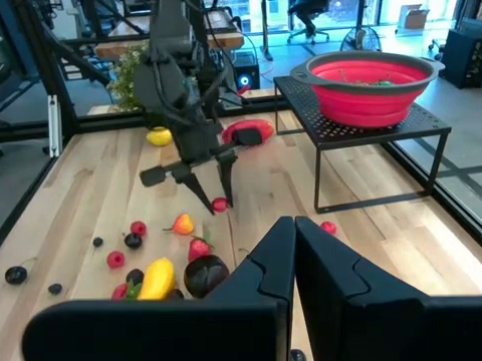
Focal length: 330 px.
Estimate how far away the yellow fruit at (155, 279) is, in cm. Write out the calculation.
True size ~ 3.7 cm
Endpoints: (145, 276), (173, 284)
Size in pixels = sqrt((173 - 145)**2 + (284 - 276)**2) = 29 px
Depth = focal length * true size / size in pixels = 330 * 3.7 / 29 = 42.1 cm
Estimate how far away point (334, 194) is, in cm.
59.0
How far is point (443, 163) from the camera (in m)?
2.099
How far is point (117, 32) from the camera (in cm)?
188.8
